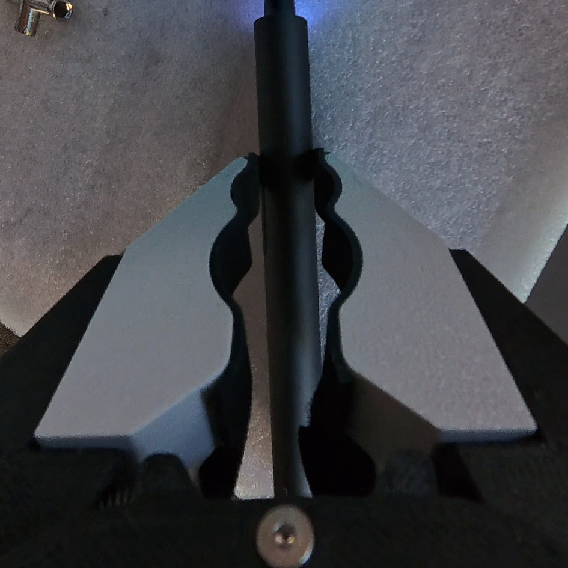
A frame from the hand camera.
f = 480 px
Of point 205,149 and point 511,59, the one nearer the lens is point 511,59.
Of the black electric screwdriver located at 281,73 and point 97,359, the one nearer the lens is point 97,359.
Of point 235,16 and point 543,76, the one nearer the lens is point 543,76.
From the viewpoint of this photo, point 350,10 is 0.136 m away.
From where the picture was taken, point 508,33 is about 0.124 m away.
